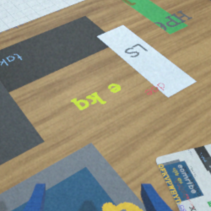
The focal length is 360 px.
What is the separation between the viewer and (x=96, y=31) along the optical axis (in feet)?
1.01

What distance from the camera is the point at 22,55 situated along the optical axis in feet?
0.94

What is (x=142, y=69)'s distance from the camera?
10.94 inches

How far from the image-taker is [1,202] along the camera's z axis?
201 mm

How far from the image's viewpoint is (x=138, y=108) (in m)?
0.25

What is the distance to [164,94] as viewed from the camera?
260 millimetres

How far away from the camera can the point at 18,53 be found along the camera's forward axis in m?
0.29

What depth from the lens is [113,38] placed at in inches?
11.93
